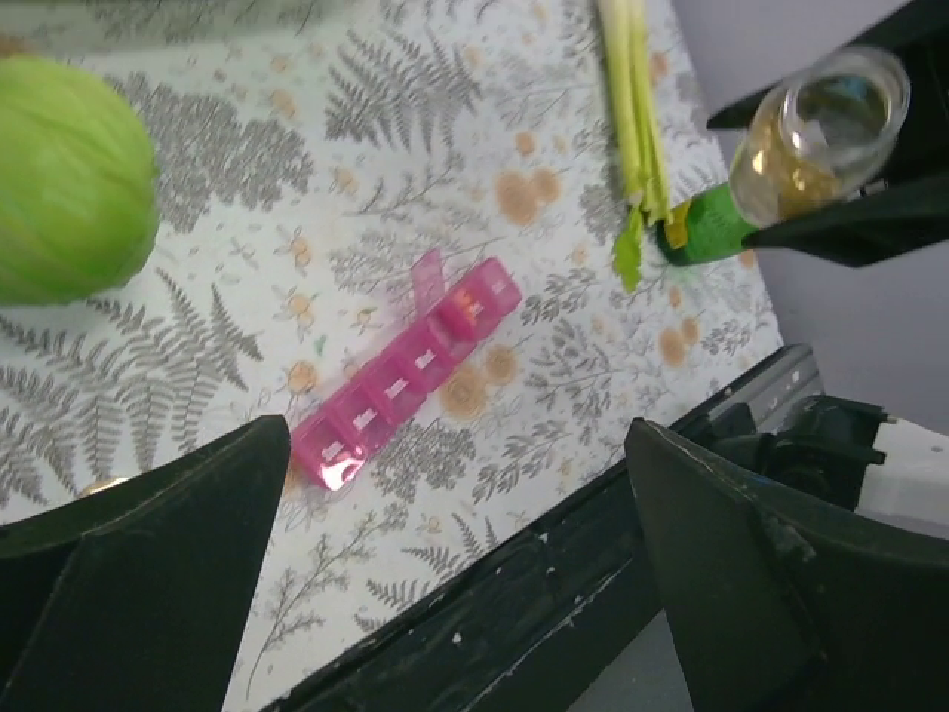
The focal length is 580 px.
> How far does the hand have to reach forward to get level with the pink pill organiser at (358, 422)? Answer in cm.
10.3 cm
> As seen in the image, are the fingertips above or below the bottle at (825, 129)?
below
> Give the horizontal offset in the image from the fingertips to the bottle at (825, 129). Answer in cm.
13.8 cm right
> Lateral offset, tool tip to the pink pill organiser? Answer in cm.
5.9 cm left
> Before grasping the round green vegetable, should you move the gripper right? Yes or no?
no
